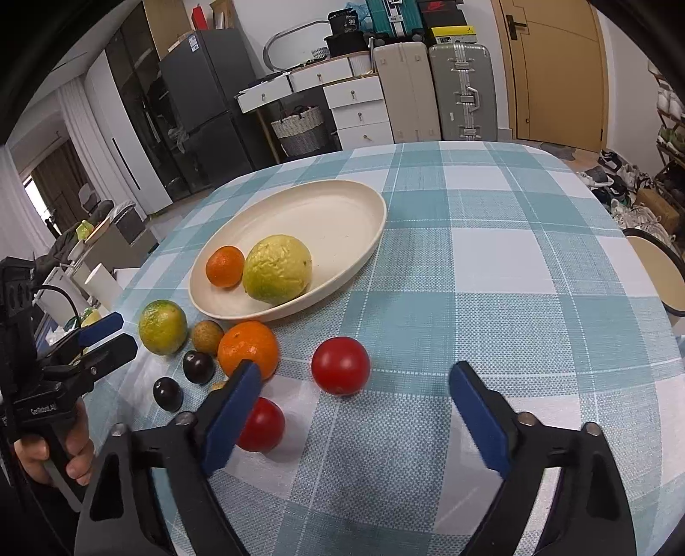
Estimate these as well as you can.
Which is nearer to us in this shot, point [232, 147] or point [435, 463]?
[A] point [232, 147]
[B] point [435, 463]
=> B
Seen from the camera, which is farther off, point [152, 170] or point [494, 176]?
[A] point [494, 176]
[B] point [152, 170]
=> B
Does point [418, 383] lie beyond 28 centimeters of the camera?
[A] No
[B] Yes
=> A
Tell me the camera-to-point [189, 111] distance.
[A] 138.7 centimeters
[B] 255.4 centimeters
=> A
